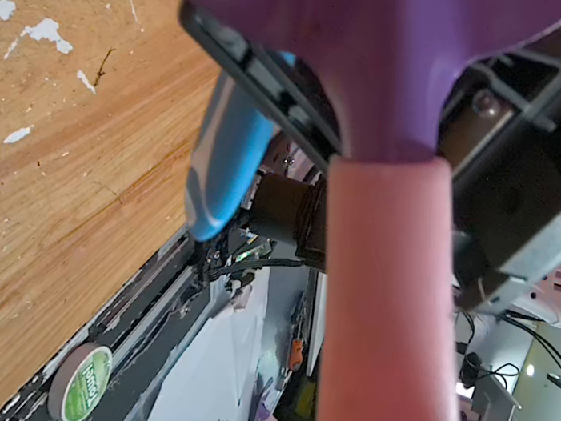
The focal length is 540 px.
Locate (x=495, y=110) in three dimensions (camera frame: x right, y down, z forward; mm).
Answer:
(57, -25, 132)

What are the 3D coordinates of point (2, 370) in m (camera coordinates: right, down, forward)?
(-0.138, 0.075, 0.319)

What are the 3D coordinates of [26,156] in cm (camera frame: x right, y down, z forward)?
(-11.9, -2.7, 28.6)

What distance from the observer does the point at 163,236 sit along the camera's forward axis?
437 millimetres

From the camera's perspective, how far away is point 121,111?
1.125 ft

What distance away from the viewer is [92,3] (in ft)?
0.96

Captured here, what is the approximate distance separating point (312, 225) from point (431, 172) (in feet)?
1.59

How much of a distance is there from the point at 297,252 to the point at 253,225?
0.05 m

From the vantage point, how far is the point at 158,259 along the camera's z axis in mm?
446

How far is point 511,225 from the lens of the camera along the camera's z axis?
14.7cm

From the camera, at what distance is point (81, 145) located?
31.9 cm

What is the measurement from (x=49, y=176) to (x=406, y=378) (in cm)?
27.1

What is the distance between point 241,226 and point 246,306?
0.457ft

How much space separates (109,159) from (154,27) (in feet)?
0.27

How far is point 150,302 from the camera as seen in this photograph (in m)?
0.46

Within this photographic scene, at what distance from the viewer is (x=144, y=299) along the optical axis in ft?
1.46

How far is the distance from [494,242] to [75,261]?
26.7cm

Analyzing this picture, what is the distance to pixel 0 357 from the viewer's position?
31.6cm
